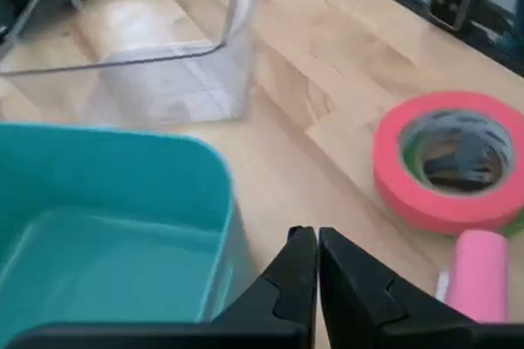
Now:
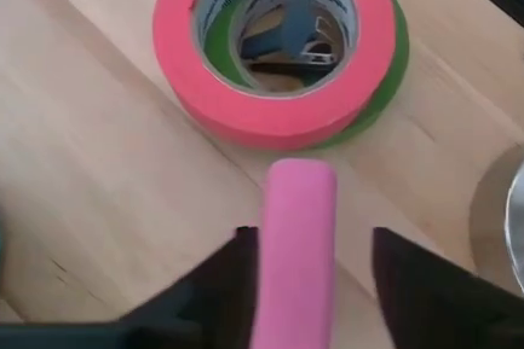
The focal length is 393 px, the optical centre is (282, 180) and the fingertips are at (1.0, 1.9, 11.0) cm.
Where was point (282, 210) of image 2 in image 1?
[471, 261]
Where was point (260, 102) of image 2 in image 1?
[444, 198]
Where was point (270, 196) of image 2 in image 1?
[460, 253]
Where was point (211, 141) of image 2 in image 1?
[396, 228]
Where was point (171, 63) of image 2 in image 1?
[383, 169]
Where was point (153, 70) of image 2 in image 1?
[357, 177]
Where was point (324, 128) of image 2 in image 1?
[492, 220]
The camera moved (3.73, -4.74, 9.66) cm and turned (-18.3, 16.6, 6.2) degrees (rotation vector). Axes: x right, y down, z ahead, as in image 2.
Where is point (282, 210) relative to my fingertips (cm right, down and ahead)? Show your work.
In image 1: (471, 261)
Lens distortion: small
With the camera's turn undone = (471, 261) rotated by (18.3, -16.6, -6.2) degrees = (344, 119)
Shift in y = 119 - 210 = -91 px
Pixels from centre = 119 - 180 = -61 px
Depth = (focal length * move down - pixels from centre * move ahead) / shift = (393 * (-4.74) - (-61) * 9.66) / (-91) = (-1862.82 - (-589.26)) / (-91) = -1273.56 / (-91) = 14.0 cm
Right of the camera = (x - centre x) * depth / focal length = (282 - 282) * 14.0 / 393 = 0.0 cm
Down from the camera = (y - centre y) * depth / focal length = (210 - 180) * 14.0 / 393 = 1.1 cm
Offset = (right, down, depth) - fingertips = (0.0, 1.1, 14.0) - (1.0, 1.9, 11.0) = (-1.0, -0.8, 3.0) cm
Between the fingers? no
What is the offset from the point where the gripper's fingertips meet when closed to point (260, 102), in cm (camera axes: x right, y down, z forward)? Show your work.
In image 1: (444, 198)
Lens distortion: small
With the camera's turn undone = (444, 198) rotated by (18.3, -16.6, -6.2) degrees = (319, 61)
Shift in x = 319 - 260 = 59 px
Pixels from centre = 319 - 282 = 37 px
Depth = (focal length * move right - pixels from centre * move ahead) / shift = (393 * 3.73 - 37 * 9.66) / 59 = (1465.89 - 357.42) / 59 = 1108.47 / 59 = 18.8 cm
Right of the camera = (x - centre x) * depth / focal length = (260 - 282) * 18.8 / 393 = -1.1 cm
Down from the camera = (y - centre y) * depth / focal length = (102 - 180) * 18.8 / 393 = -3.7 cm
Offset = (right, down, depth) - fingertips = (-1.1, -3.7, 18.8) - (1.0, 1.9, 11.0) = (-2.1, -5.6, 7.8) cm
Between the fingers? no
